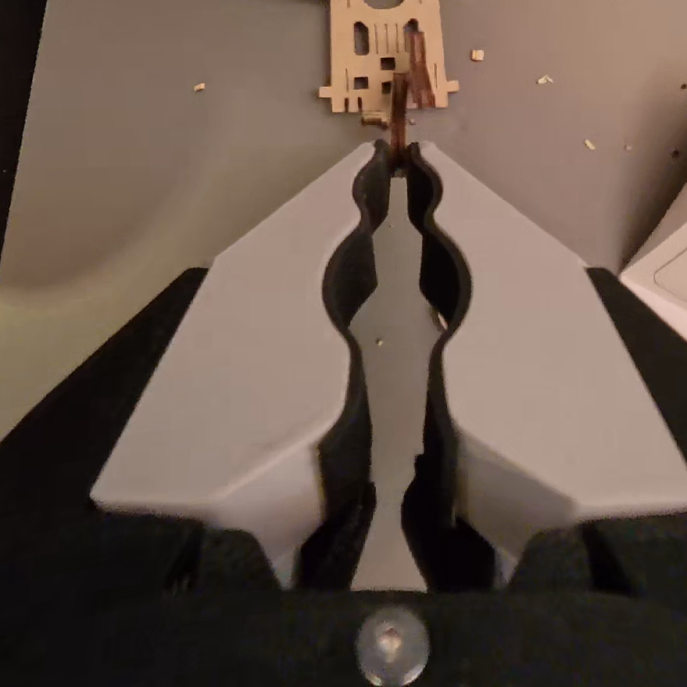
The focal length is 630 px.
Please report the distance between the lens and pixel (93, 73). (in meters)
Pixel (93, 73) sits about 0.164 m away.
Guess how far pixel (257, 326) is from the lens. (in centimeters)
Roughly 8.7 cm.
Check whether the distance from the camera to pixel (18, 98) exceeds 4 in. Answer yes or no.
Yes
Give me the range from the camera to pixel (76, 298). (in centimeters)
Approximately 18.4 cm.
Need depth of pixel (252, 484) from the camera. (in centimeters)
It's roughly 7.1 cm from the lens.
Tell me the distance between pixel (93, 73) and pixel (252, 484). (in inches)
About 5.5 in, straight-line.
